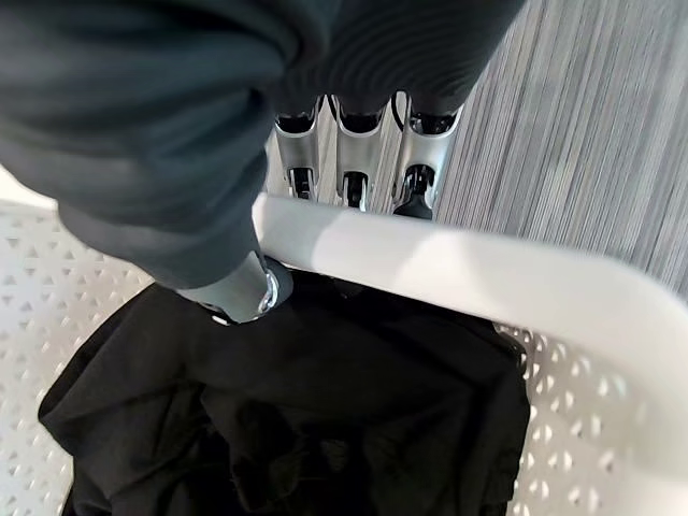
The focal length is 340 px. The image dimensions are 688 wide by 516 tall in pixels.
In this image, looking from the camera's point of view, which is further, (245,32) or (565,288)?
(565,288)

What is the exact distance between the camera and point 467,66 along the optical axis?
6.7cm

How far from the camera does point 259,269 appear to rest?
0.090 metres

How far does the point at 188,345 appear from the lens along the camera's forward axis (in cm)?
16.7

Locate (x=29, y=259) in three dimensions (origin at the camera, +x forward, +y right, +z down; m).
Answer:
(0.179, -0.157, -0.008)

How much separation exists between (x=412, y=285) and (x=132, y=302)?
0.495ft

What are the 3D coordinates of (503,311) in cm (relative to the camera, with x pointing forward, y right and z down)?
(8.4, 4.3, 0.9)

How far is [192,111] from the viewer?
0.043 m

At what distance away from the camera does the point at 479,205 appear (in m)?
0.508

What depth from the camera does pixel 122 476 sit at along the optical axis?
168 millimetres

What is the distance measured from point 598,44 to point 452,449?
1.877 feet

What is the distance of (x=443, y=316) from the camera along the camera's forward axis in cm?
15.2

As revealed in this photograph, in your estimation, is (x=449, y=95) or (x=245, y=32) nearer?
(x=245, y=32)

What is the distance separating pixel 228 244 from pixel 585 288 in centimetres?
8.0

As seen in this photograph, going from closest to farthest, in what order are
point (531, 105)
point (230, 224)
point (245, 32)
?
point (245, 32)
point (230, 224)
point (531, 105)

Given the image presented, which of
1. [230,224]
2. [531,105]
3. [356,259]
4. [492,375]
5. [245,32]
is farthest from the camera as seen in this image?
[531,105]

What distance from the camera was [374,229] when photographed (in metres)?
0.095

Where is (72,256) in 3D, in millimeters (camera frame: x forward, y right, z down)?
(188, -141, -10)

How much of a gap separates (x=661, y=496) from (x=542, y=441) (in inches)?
2.32

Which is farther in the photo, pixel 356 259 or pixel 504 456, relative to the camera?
pixel 504 456

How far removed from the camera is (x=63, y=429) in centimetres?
17.0

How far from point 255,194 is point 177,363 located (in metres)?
0.133
